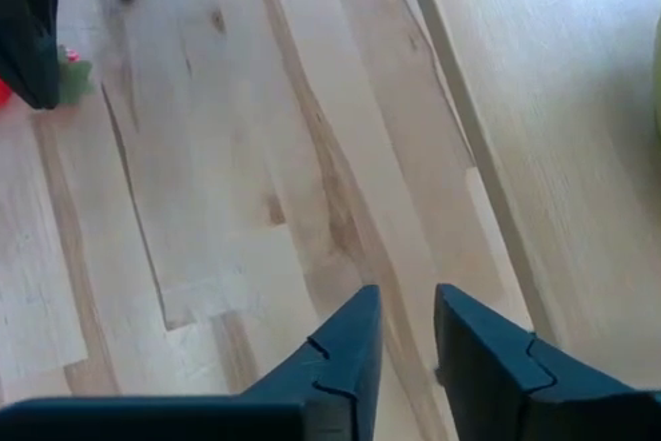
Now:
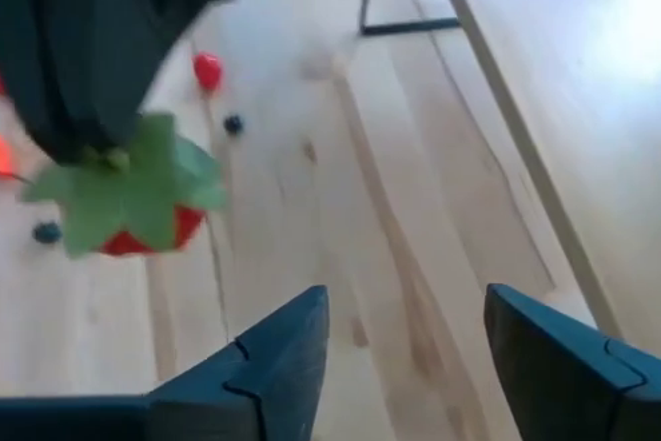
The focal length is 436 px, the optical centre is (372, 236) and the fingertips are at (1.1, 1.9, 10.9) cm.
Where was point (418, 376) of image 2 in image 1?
[336, 251]
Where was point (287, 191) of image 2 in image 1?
[194, 64]
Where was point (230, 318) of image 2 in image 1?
[140, 202]
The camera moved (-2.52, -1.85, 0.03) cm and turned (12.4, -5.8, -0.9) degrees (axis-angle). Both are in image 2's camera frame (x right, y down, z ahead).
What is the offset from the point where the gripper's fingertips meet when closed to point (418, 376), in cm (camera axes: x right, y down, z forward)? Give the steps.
Same point in image 1: (336, 251)
Lens distortion: small
Without the rotation = (336, 251) rotated by (-12.4, 5.8, 0.9) degrees = (379, 347)
Disparity in x = 379 − 418 = -39 px
Pixels from centre = 379 − 372 = 7 px
Depth = (focal length × move right − pixels from centre × move ahead) / disparity = (436 × (-2.52) − 7 × 0.03) / (-39) = (-1098.72 − 0.21) / (-39) = -1098.93 / (-39) = 28.2 cm
Right of the camera = (x − centre x) × depth / focal length = (418 − 372) × 28.2 / 436 = 3.0 cm
Down from the camera = (y − centre y) × depth / focal length = (376 − 236) × 28.2 / 436 = 9.1 cm
Offset = (right, down, depth) − fingertips = (3.0, 9.1, 28.2) − (1.1, 1.9, 10.9) = (1.9, 7.2, 17.3) cm
Is that point where the fingertips would close? no
